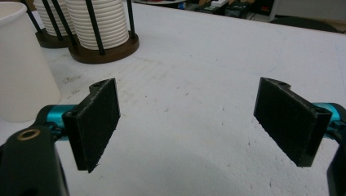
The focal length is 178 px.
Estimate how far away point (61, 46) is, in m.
0.291
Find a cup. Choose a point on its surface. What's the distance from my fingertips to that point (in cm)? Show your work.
Where the fingertips would meet: pixel (187, 108), depth ≈ 11.2 cm
Cup: pixel (22, 69), depth ≈ 14.7 cm
Forward = object depth - fingertip depth = 14.7 - 11.2 = 3.5 cm
Right of the fingertips ≈ -13.4 cm
Down from the fingertips ≈ -3.1 cm
Total distance = √(forward² + right² + down²) = √(3.5² + (-13.4)² + (-3.1)²) = 14.2 cm
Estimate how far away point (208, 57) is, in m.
0.255
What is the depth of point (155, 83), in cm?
21.1
